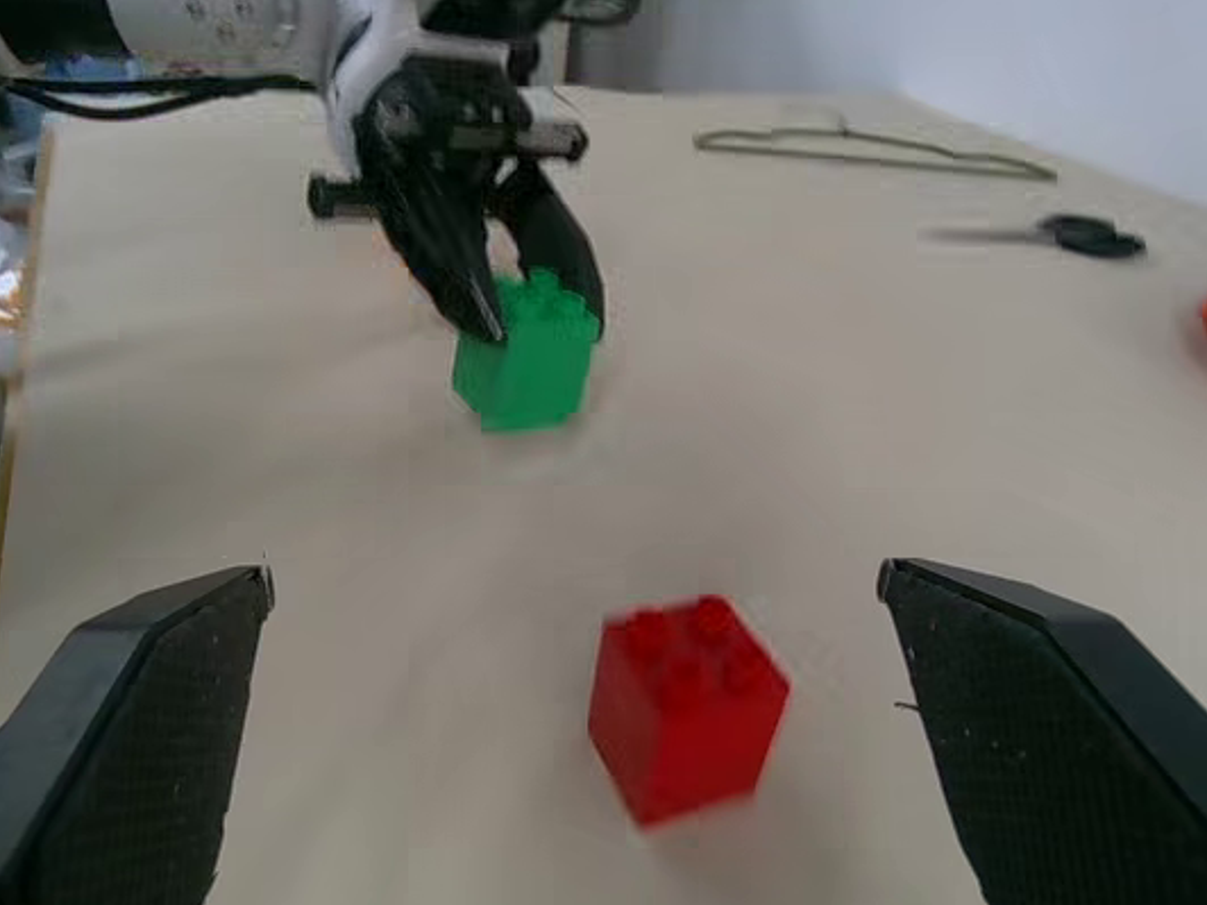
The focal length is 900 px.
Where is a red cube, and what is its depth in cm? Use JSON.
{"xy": [686, 708], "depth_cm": 19.0}
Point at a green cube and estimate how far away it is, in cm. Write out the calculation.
Pixel: (520, 384)
Edge pixels: (505, 432), (545, 273)
Size in the image = sqrt((545 - 505)^2 + (432 - 273)^2) = 164 px
Real size ≈ 5.9 cm
Depth = focal length * real size / size in the image = 900 * 5.9 / 164 = 32.4 cm
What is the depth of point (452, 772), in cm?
21.5
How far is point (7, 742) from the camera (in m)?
0.063
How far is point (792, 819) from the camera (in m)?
0.210
